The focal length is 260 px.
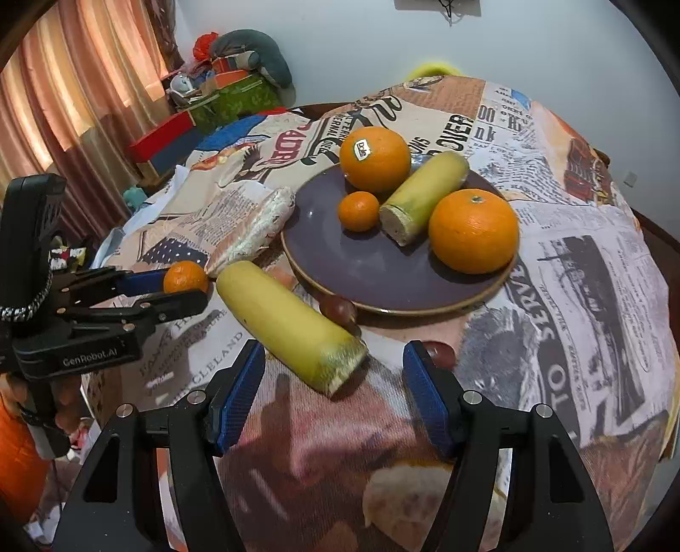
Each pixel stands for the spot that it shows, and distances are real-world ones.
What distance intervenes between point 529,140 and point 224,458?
0.537 metres

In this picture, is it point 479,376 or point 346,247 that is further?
point 346,247

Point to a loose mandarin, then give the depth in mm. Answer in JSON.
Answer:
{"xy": [185, 277], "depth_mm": 174}

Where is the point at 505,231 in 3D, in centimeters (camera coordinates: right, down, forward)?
(10.4, -3.0, 13.1)

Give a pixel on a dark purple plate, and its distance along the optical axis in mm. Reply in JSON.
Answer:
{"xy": [382, 276], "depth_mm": 177}

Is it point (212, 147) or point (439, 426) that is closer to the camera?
point (439, 426)

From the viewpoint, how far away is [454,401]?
73 millimetres

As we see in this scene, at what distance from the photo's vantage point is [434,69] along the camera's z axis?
2.943 feet

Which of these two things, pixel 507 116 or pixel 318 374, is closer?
pixel 318 374

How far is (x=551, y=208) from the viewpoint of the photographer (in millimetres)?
186

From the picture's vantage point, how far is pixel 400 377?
0.133 metres

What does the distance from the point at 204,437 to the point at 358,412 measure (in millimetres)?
85

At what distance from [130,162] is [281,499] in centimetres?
190.3

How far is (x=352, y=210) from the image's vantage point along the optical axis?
19.1 centimetres

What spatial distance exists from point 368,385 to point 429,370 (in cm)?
5.2

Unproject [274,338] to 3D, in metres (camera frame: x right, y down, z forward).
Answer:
(-0.031, 0.030, 0.138)

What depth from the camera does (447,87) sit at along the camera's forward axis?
14.92 inches

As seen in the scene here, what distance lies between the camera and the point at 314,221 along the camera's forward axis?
0.708 ft

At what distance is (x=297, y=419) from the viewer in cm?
12.6
